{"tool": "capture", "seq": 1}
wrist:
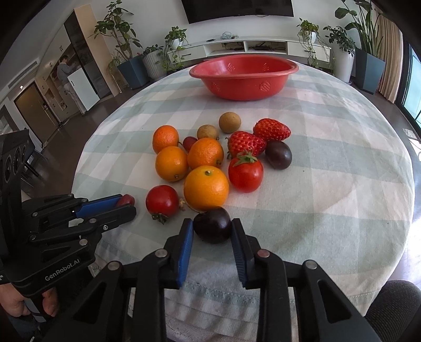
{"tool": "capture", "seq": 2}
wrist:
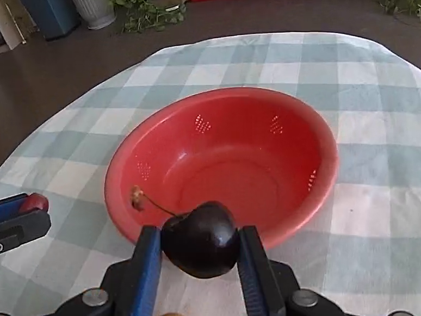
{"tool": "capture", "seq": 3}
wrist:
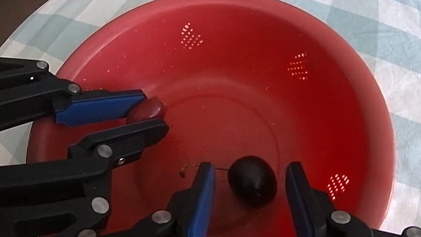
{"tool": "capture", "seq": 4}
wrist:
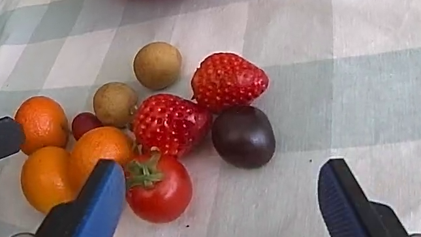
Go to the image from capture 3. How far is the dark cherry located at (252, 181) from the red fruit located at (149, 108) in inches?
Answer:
roughly 2.9 inches
